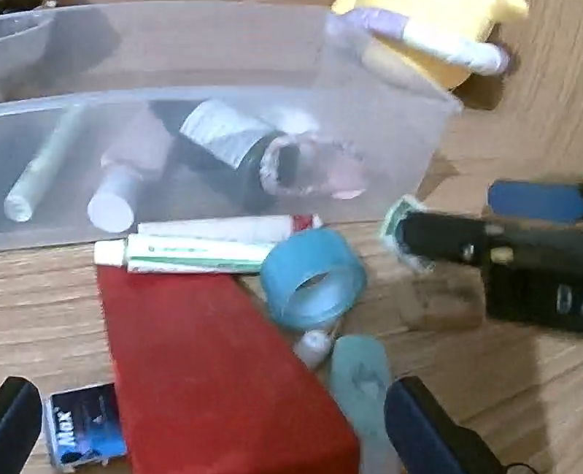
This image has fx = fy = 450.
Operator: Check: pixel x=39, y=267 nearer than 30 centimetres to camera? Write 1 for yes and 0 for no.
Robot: 1
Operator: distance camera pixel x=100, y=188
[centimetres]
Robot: approx. 17.0 centimetres
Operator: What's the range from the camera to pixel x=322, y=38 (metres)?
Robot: approx. 0.315 metres
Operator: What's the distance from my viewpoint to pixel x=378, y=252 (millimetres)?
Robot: approx. 223 millimetres
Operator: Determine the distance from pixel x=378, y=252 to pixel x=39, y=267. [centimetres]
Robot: approx. 16.1 centimetres
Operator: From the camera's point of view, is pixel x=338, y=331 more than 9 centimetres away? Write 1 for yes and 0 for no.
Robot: 1
